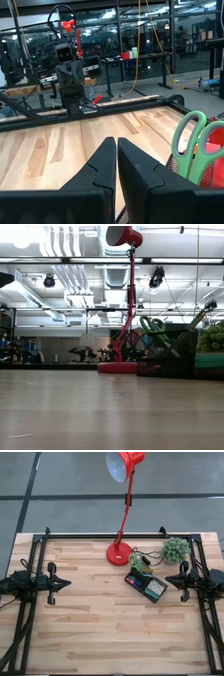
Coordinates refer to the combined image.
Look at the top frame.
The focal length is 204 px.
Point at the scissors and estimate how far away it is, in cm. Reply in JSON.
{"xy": [205, 129], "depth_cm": 26.3}
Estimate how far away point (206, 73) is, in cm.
470.8
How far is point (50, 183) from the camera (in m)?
0.411
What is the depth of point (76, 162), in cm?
48.1
